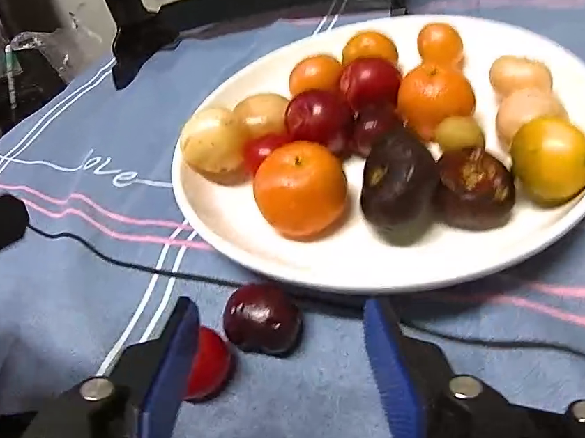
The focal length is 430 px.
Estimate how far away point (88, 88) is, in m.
0.505
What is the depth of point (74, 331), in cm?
20.7
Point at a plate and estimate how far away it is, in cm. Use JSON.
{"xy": [352, 260], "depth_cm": 19.1}
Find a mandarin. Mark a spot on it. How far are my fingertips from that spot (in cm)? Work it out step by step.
Where the fingertips would meet: at (286, 316), depth ≈ 12.9 cm
Mandarin: at (298, 184), depth ≈ 18.9 cm
Forward = object depth - fingertip depth = 18.9 - 12.9 = 6.0 cm
Right of the fingertips ≈ 0.5 cm
Down from the fingertips ≈ -4.2 cm
Distance = sqrt(forward^2 + right^2 + down^2) = sqrt(6.0^2 + 0.5^2 + (-4.2)^2) = 7.3 cm
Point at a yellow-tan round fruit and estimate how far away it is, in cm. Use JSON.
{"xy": [553, 153], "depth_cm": 15.3}
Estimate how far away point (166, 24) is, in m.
0.509
